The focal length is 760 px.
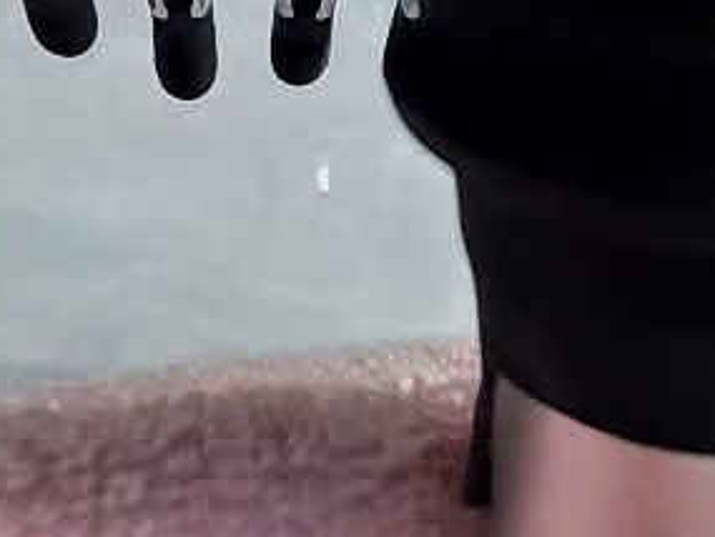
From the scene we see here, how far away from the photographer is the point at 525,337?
8.1 cm

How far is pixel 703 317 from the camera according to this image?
0.069 metres

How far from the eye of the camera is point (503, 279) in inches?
3.08

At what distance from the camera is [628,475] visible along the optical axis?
0.276ft

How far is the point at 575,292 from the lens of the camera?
0.235 ft

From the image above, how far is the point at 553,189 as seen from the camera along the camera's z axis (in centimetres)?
6.4
